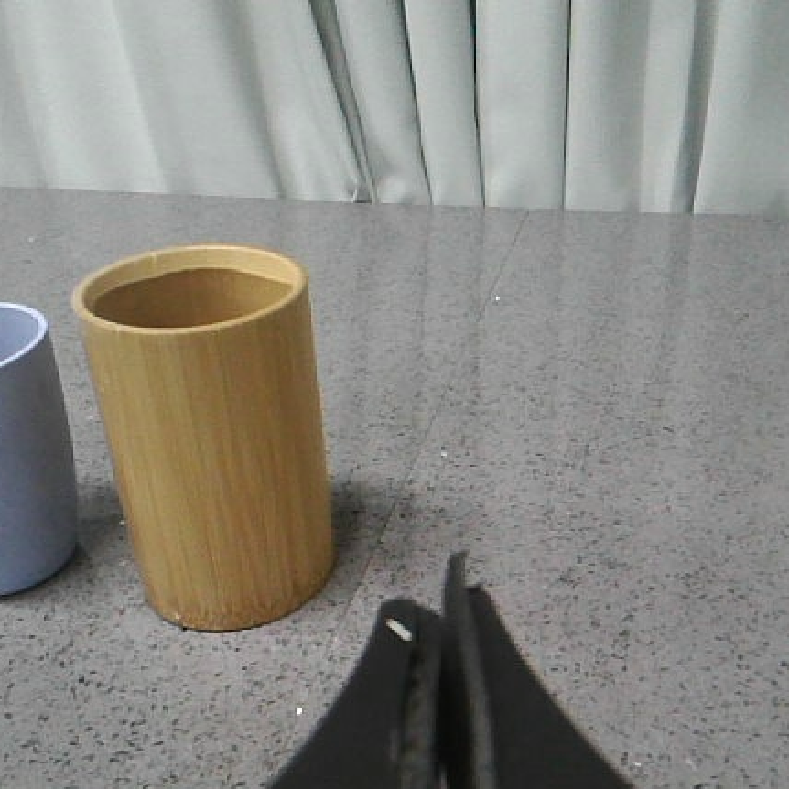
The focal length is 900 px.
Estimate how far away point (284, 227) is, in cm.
77.2
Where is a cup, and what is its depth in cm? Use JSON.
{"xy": [196, 330], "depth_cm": 29.2}
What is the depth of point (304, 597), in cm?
36.4
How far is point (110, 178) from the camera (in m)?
0.887
